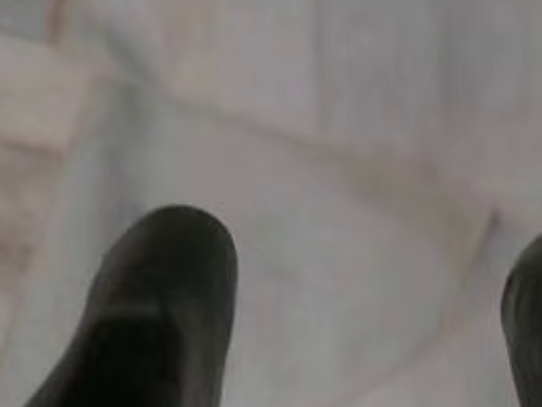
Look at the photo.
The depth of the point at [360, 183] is 0.656 metres.
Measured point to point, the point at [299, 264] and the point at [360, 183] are 0.081 metres apart.
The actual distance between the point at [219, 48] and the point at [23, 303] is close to 0.268 metres.
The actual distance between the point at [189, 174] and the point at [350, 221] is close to 0.136 metres.
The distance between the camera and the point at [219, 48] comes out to 0.678 metres.
